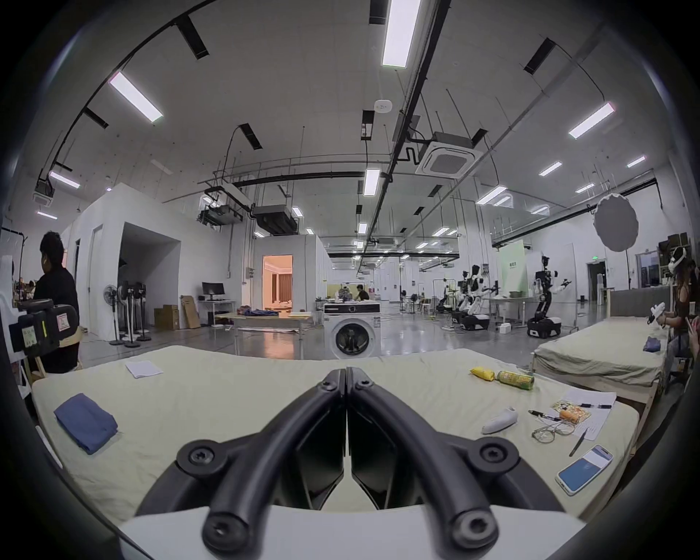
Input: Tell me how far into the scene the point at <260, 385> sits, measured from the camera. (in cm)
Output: Close to 72.5 cm.
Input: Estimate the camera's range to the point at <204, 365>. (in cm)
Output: Maybe 83.1 cm.
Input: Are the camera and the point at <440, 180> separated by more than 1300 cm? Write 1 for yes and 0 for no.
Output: 0
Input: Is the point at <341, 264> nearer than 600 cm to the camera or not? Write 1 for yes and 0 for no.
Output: 0
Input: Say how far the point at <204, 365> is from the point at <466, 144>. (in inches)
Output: They're about 173.7 in apart.
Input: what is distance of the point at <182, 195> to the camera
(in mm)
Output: I'd say 6085 mm.
